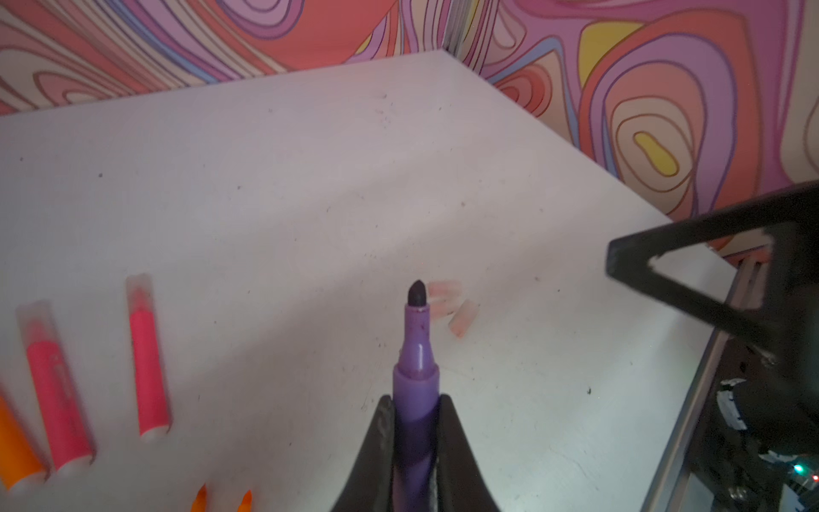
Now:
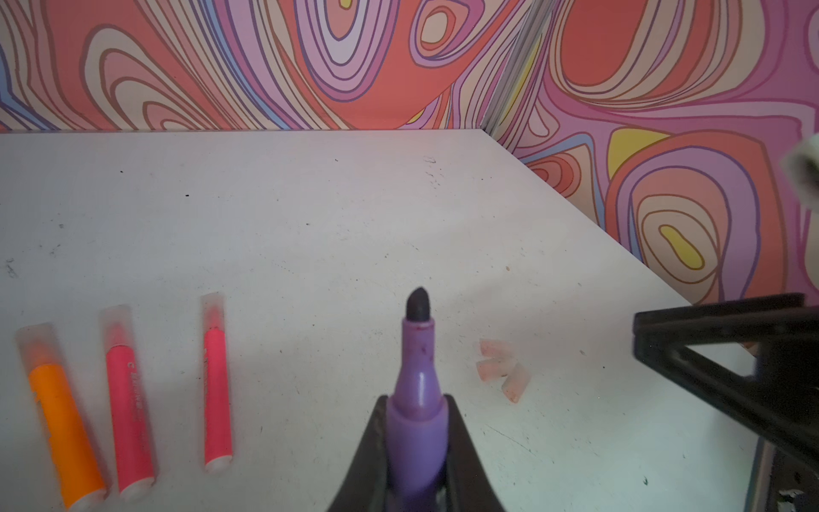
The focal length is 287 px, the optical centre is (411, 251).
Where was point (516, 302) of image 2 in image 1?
[470, 238]
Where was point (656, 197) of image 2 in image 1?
[630, 102]
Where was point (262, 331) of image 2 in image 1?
[195, 305]
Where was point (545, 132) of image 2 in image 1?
[512, 42]
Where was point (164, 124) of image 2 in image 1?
[67, 97]
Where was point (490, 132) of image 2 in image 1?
[454, 51]
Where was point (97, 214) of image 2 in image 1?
[0, 210]
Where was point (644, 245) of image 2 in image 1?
[619, 159]
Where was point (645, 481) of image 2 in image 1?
[589, 391]
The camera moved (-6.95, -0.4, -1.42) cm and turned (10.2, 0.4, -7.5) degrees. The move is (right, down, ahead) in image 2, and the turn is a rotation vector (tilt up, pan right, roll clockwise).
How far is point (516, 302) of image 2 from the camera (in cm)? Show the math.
Same point in image 1: (470, 238)
Lens distortion: small
With the camera's turn undone = (470, 238) rotated by (-10.2, -0.4, 7.5) degrees = (466, 297)
Shift in x = 466 - 516 = -50 px
Pixels from centre = 466 - 411 = 55 px
Depth = (focal length * move right - pixels from centre * move ahead) / shift = (287 * (-6.95) - 55 * (-1.42)) / (-50) = (-1994.65 - (-78.1)) / (-50) = -1916.55 / (-50) = 38.3 cm
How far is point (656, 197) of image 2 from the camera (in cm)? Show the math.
Same point in image 1: (630, 102)
Lens distortion: small, but non-square pixels can throw off triangulation
Depth ~ 56.9 cm
